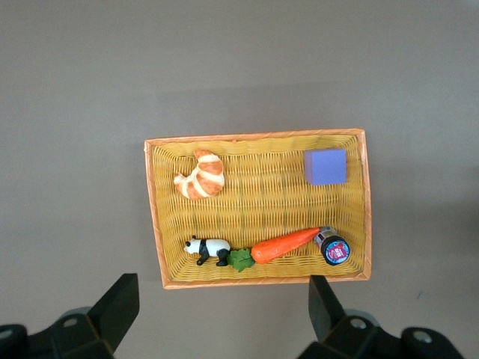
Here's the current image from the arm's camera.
1. How long is the basket from one end to the other? No need to be exact. Answer in a sentence.
That's around 40 cm.
2. the basket, width
No need to be exact. Tell me briefly.
Looks like 28 cm.
3. What is the depth value of the basket? No need to be exact. Tell me briefly.
59 cm.
